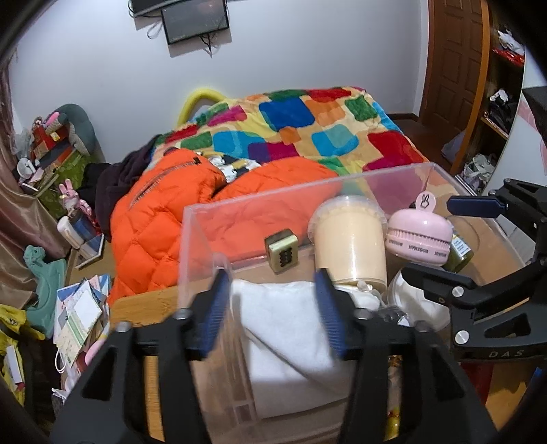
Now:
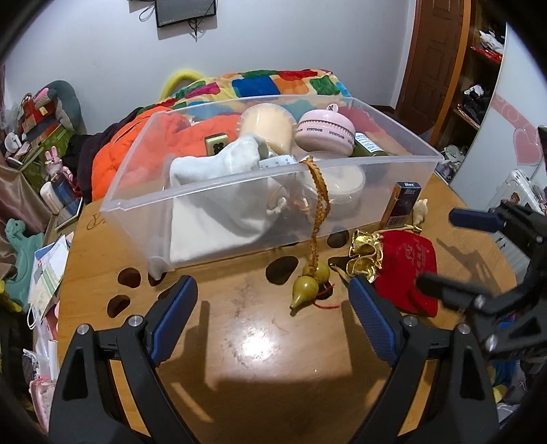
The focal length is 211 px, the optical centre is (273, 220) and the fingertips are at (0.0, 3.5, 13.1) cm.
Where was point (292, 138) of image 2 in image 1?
[385, 248]
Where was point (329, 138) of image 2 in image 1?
[434, 261]
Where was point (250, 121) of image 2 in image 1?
[335, 235]
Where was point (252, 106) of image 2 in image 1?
[329, 194]
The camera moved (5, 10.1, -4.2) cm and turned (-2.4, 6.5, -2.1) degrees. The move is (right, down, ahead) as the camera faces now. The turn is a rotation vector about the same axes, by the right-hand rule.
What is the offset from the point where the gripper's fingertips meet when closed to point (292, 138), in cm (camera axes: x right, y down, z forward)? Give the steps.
Match in image 1: (385, 248)
Lens distortion: too large to triangulate
Estimated depth: about 19.3 cm
Right of the camera: about 1.8 cm
Down from the camera: about -8.0 cm
From the fingertips = (right, down, depth) - fingertips = (1.8, -8.0, 19.3) - (0.0, 3.5, 13.1) = (1.8, -11.5, 6.2) cm
Between the fingers? no
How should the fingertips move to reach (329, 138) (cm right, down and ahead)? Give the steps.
Match in image 1: (434, 261)
Lens distortion: too large to triangulate
Estimated depth: about 17.3 cm
Right of the camera: about 5.0 cm
Down from the camera: about -7.3 cm
From the fingertips = (right, down, depth) - fingertips = (5.0, -7.3, 17.3) - (0.0, 3.5, 13.1) = (5.0, -10.8, 4.2) cm
Between the fingers? no
